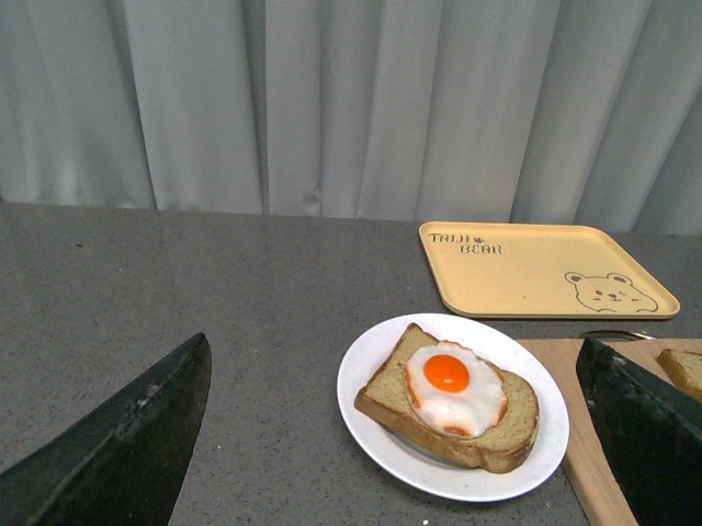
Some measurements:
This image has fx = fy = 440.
pixel x=137, y=396 / pixel x=120, y=229 distance (cm)	67.5
pixel x=398, y=156 depth from viewpoint (cm)	66.7
more distant: pixel x=366, y=79 or pixel x=643, y=435	pixel x=366, y=79
closer to viewer pixel x=137, y=396 vs pixel x=349, y=304	pixel x=137, y=396
